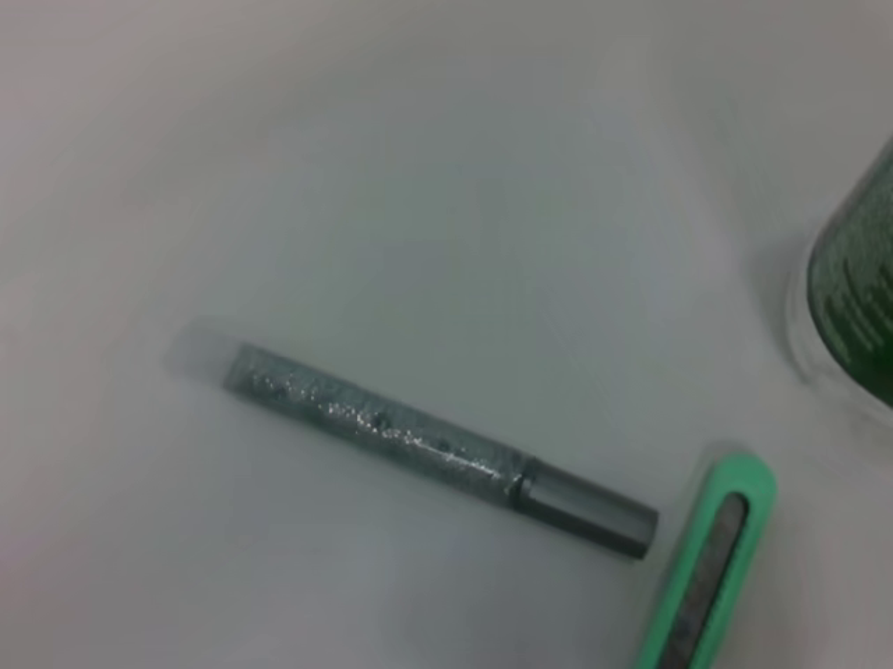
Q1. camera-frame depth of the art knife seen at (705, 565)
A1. I'd estimate 20.0 centimetres.

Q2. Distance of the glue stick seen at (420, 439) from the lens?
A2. Its depth is about 20.8 centimetres.

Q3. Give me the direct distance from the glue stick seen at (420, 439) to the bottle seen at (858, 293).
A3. About 10.3 centimetres.

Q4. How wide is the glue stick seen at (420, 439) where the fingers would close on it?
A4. It's about 1.4 centimetres across.

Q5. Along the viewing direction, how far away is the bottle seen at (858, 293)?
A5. 16.6 centimetres or so.

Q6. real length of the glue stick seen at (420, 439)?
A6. Roughly 11.4 centimetres.

